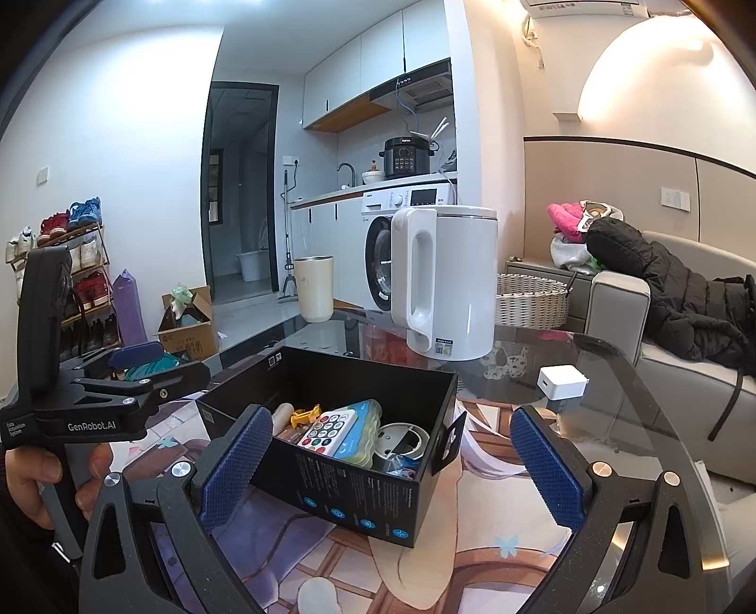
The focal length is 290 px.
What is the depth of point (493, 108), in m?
1.024
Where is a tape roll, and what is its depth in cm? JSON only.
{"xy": [401, 439], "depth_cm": 22.9}
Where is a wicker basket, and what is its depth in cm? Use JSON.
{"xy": [532, 299], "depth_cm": 85.7}
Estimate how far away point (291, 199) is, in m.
2.367
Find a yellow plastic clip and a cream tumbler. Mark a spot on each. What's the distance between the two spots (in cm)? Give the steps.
Yellow plastic clip: at (305, 416), depth: about 23.2 cm
Cream tumbler: at (315, 287), depth: about 55.5 cm
Difference in the image plane: about 17.2 cm
Depth difference = 55.5 - 23.2 = 32.3 cm
Straight-line distance = sqrt(difference in the image plane^2 + depth difference^2) = sqrt(17.2^2 + 32.3^2) = 36.6 cm
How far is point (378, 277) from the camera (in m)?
1.544
